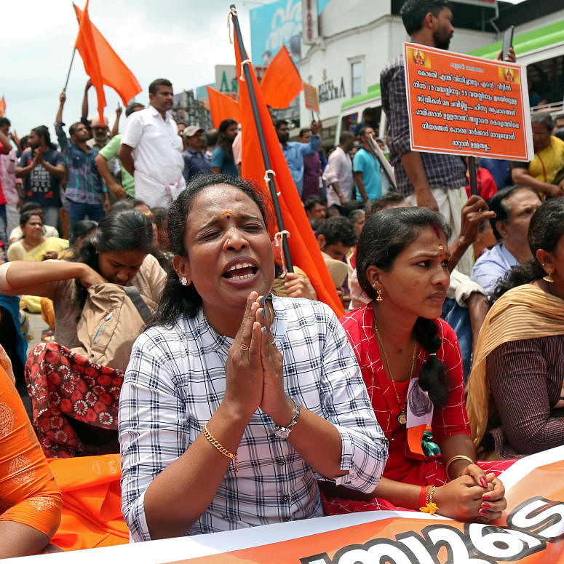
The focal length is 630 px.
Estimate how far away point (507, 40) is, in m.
4.047
